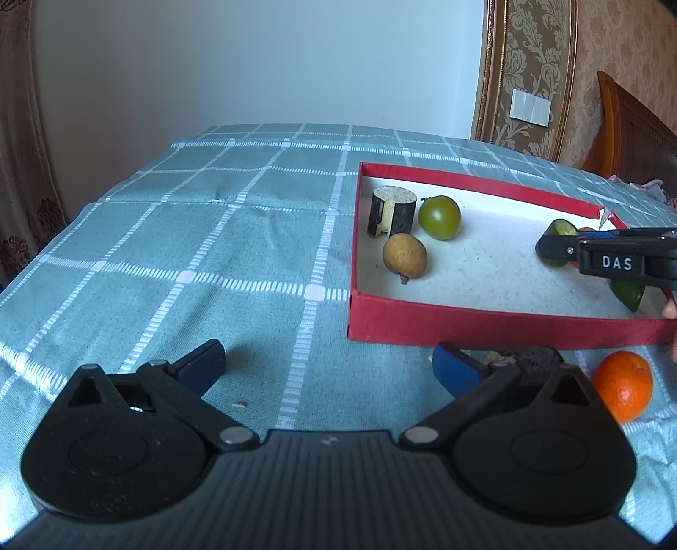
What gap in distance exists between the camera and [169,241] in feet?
0.75

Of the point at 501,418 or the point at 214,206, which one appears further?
the point at 214,206

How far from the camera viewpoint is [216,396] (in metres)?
0.13

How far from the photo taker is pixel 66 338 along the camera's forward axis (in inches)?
5.61

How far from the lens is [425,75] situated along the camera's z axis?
0.69m

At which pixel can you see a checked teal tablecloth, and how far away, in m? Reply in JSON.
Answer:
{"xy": [190, 236], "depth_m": 0.235}

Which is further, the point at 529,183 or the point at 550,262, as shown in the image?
the point at 529,183

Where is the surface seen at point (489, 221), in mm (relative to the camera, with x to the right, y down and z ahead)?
(151, -44, 270)

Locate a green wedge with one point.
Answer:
(628, 291)

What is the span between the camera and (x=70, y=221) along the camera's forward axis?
28.99 inches

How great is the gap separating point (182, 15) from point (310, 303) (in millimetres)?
781

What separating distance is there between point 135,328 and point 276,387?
3.67 inches

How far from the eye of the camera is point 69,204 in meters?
0.71

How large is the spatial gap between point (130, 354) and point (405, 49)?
2.761 ft

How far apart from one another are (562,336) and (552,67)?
0.96 m

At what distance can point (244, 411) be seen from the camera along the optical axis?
0.13 m

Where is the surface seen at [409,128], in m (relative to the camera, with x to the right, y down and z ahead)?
(0.217, -0.381, 0.785)

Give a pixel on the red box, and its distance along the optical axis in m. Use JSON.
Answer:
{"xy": [486, 328], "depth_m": 0.140}

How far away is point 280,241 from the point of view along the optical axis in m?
0.23
